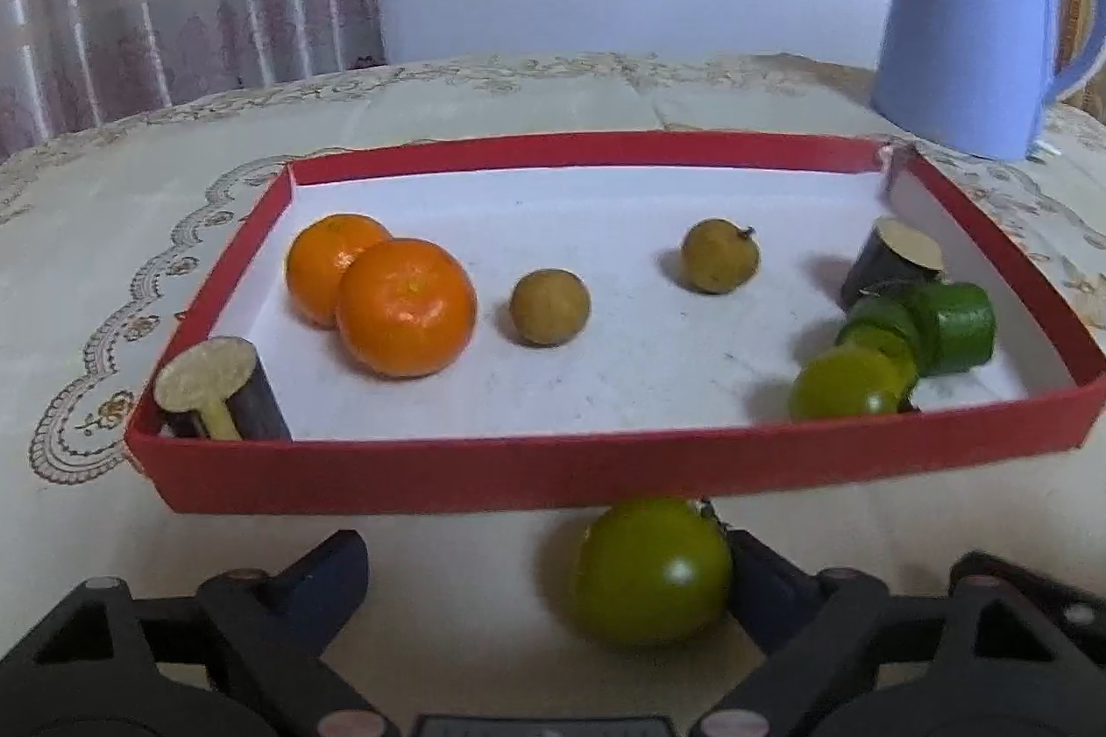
Suppose the green round fruit @ 652,578 is pushed on its left side, camera view. Does it slide toward the blue kettle?
[A] yes
[B] no

A

Which side of the green round fruit @ 652,578 is the blue kettle on, right or left?
[A] left
[B] right

B

Someone ordered these by distance from the lens, farthest first: the green round fruit @ 652,578, then the blue kettle. Is that correct or wrong?
[A] correct
[B] wrong

B

Is it true that the blue kettle is closer to the camera than the green round fruit @ 652,578?
[A] yes
[B] no

B

Suppose the image is cut down the middle and the two halves trade places. Would the part of the patterned cream cloth @ 10,342 then sit in the right-hand half?
[A] no
[B] yes

B

